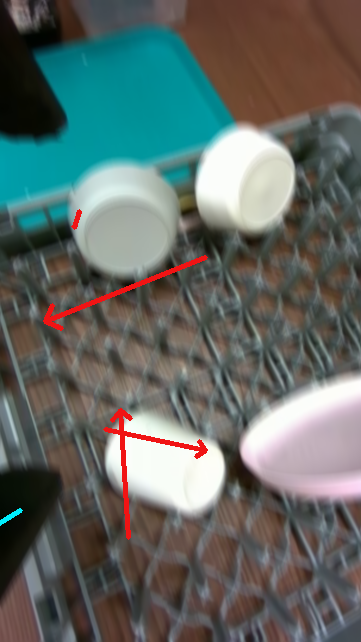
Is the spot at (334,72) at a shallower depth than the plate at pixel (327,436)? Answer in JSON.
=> {"value": false}
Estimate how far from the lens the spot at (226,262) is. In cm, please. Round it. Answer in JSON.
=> {"value_cm": 43}
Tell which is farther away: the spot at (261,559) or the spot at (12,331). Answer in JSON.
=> {"value": "spot at (12,331)"}
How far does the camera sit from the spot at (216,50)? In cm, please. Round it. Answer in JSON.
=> {"value_cm": 60}
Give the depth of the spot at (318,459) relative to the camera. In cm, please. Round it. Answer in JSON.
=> {"value_cm": 32}
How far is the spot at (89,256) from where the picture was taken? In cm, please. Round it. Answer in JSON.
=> {"value_cm": 37}
